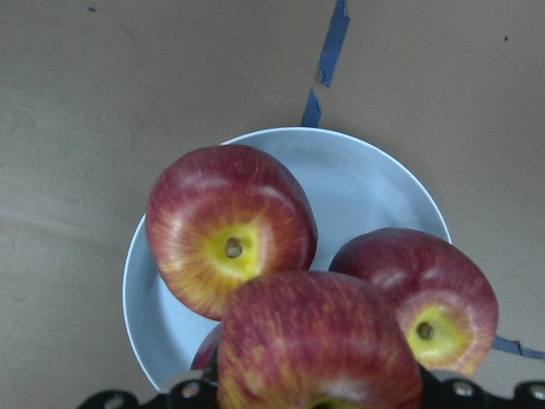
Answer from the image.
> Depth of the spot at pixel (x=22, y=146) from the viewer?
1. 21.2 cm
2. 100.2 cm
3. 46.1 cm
1.
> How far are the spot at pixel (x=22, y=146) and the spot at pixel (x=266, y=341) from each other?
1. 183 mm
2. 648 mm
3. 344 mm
1.
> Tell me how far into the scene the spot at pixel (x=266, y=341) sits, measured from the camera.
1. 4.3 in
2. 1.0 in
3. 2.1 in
1.
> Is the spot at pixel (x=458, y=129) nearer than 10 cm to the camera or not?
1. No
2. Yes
1.
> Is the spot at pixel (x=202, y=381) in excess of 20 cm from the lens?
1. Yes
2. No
2.
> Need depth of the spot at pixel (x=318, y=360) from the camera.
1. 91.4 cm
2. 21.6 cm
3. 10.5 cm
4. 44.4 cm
3.
